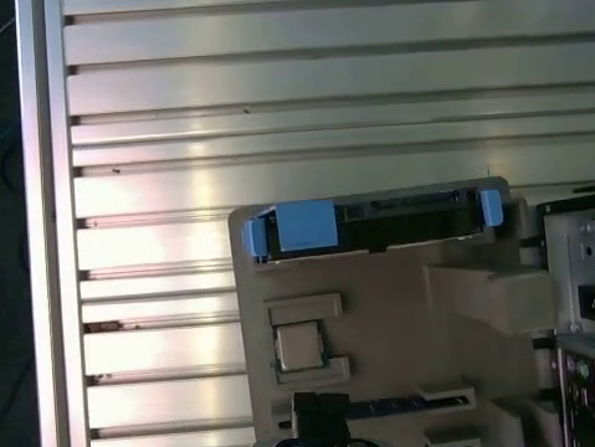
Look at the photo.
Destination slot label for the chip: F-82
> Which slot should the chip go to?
The chip should go to slot F-82.
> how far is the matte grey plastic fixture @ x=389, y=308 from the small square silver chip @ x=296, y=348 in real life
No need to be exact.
The 3D distance between the small square silver chip @ x=296, y=348 and the matte grey plastic fixture @ x=389, y=308 comes to 8 centimeters.
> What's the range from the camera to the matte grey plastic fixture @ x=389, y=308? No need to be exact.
The matte grey plastic fixture @ x=389, y=308 is at a depth of 37 centimeters.
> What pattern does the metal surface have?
It has long parallel grooves running across it.
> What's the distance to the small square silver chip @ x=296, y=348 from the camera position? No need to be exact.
From where the picture was taken, the small square silver chip @ x=296, y=348 is about 36 centimeters away.
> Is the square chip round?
No, it's square.
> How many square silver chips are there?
One.
